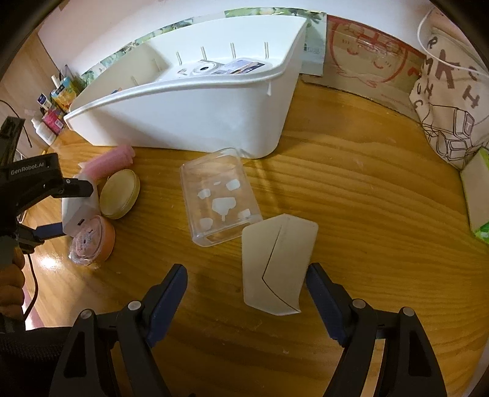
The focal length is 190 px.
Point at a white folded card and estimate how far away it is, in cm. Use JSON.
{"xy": [275, 266], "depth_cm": 10.2}
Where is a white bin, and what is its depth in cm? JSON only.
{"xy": [189, 116], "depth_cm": 11.7}
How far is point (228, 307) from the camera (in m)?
0.12
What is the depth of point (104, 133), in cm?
16.8
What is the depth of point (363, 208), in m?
0.13
